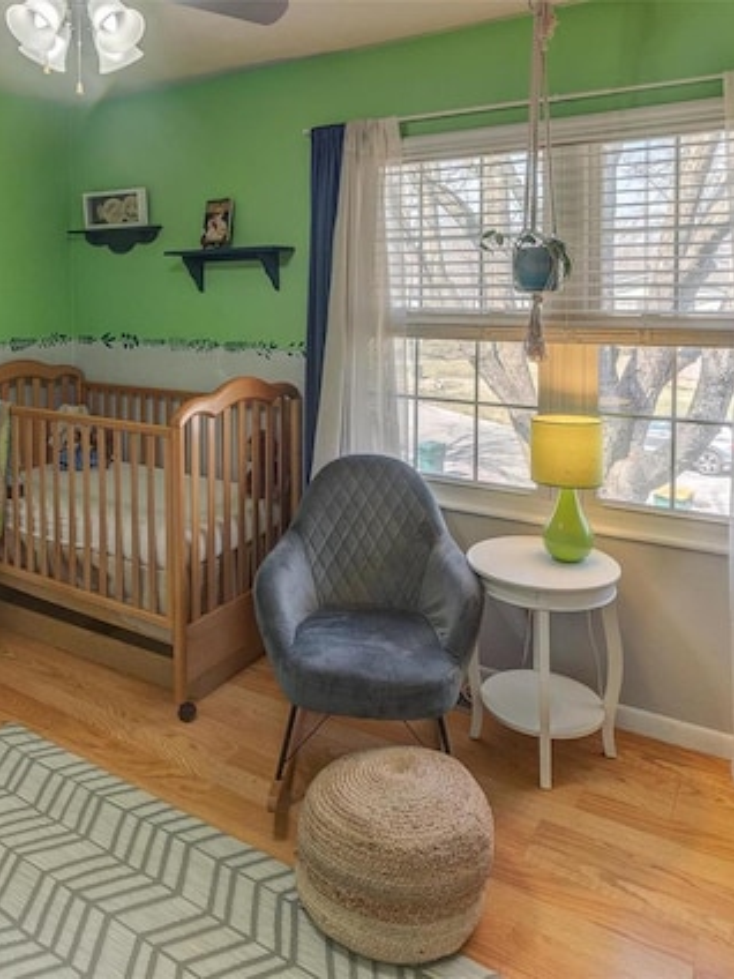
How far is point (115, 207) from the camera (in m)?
3.73
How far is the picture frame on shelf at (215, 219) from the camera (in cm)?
340.8
